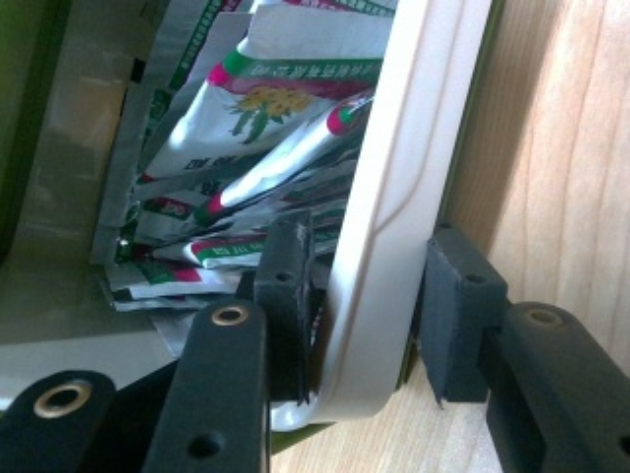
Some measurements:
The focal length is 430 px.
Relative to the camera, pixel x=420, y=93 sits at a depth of 3 inches.
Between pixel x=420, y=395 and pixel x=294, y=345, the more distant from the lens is pixel x=420, y=395.
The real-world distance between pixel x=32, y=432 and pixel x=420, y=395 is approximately 4 inches.
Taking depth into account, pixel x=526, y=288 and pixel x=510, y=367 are 2 inches apart.
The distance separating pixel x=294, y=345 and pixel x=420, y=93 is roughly 2 inches.
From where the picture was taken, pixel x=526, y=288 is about 4 inches away.
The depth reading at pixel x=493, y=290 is 3 inches.
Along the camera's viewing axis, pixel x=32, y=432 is 2 inches out.
